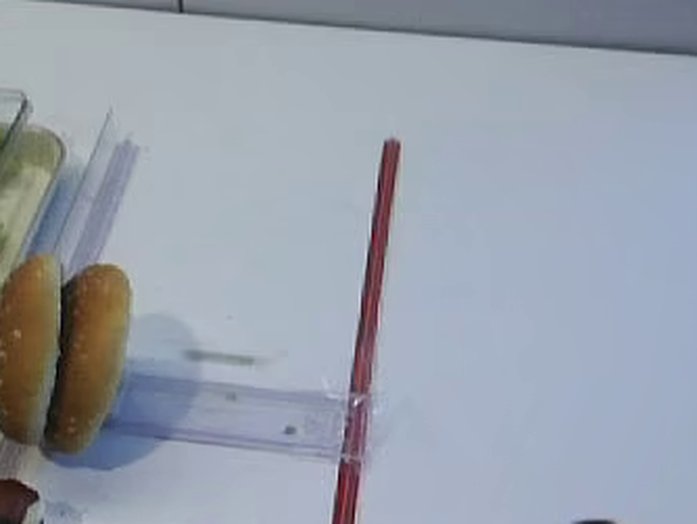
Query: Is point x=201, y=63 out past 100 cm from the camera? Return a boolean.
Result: False
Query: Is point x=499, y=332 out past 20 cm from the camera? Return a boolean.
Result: True
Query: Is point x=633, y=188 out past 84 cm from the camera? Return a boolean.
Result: False
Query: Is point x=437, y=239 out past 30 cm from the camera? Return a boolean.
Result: True
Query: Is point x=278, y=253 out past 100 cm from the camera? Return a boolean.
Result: False
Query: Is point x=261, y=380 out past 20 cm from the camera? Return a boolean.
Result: True
